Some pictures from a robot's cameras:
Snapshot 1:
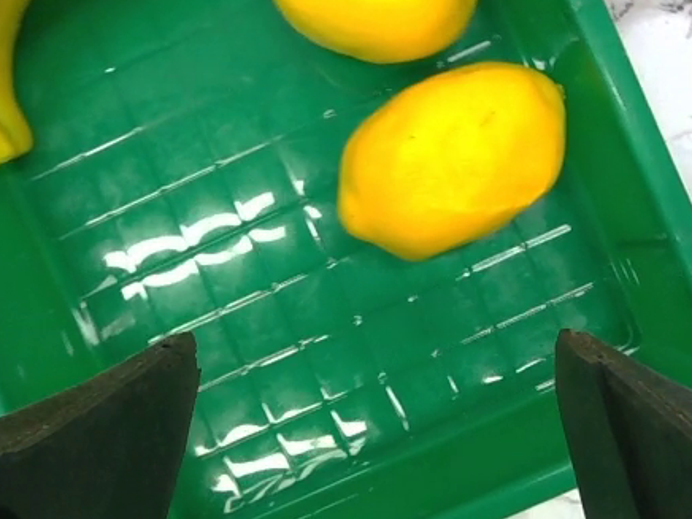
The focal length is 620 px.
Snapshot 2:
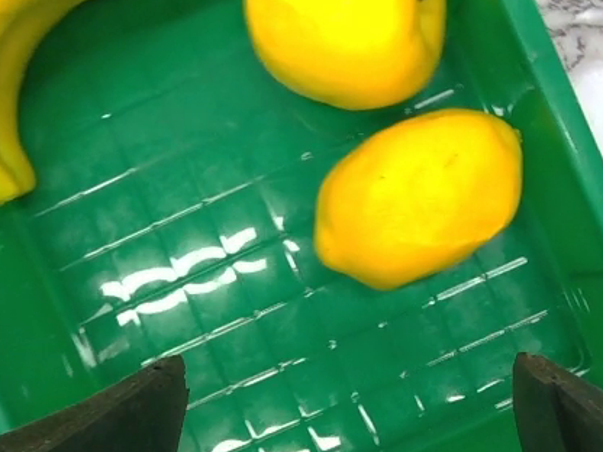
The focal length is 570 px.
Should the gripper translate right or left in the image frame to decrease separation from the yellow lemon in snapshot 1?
Right.
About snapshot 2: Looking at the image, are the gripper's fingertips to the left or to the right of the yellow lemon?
Left.
